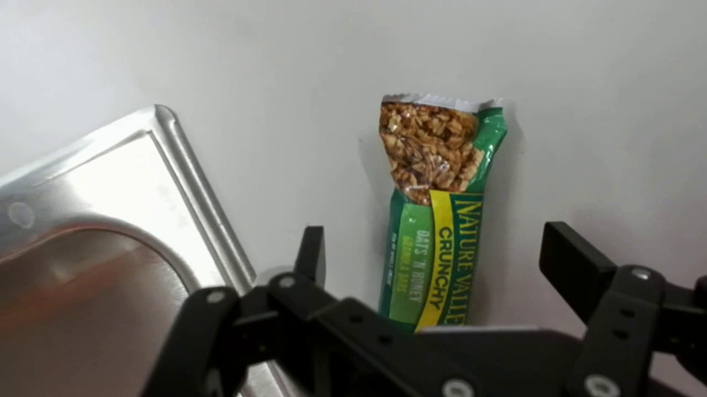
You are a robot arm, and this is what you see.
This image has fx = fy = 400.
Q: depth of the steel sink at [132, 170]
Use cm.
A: 19.0 centimetres
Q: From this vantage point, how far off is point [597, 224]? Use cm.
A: 19.3 centimetres
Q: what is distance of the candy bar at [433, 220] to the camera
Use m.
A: 0.165 metres
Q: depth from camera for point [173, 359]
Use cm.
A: 8.3 centimetres
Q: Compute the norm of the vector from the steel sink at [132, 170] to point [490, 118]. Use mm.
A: 164 millimetres
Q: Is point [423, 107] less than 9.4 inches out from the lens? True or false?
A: True
